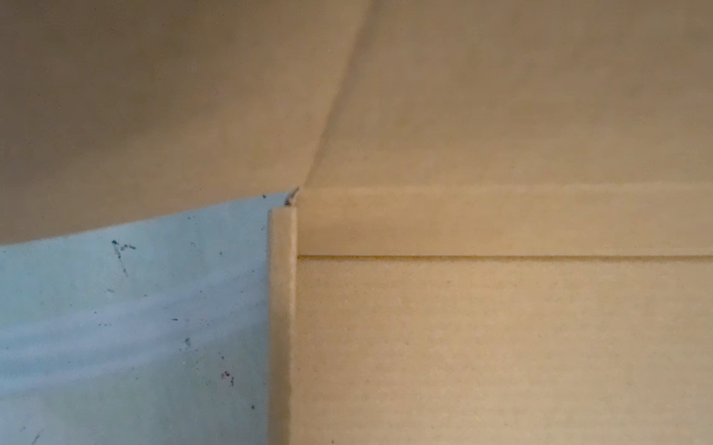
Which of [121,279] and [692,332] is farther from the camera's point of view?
[692,332]

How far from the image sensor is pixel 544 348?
141 millimetres

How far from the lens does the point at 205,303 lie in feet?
0.407

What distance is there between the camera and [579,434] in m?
0.138

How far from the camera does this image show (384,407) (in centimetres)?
12.7

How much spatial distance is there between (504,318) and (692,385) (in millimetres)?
62

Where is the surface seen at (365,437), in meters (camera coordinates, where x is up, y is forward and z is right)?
(-0.061, 0.124, 0.003)

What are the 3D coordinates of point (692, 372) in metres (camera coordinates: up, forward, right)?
(-0.045, 0.150, 0.102)

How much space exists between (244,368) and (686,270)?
0.463 feet

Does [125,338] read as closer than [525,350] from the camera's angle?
Yes

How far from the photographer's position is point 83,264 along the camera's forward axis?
0.387 feet

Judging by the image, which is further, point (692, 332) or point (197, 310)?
point (692, 332)

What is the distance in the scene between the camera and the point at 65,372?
11.0 centimetres

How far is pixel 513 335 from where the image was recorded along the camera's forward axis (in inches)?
5.52

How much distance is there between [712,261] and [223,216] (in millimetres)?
153

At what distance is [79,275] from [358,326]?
0.087m

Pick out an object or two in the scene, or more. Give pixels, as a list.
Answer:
- thin upright side wall (280, 357)

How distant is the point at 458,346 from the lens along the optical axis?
0.136 m
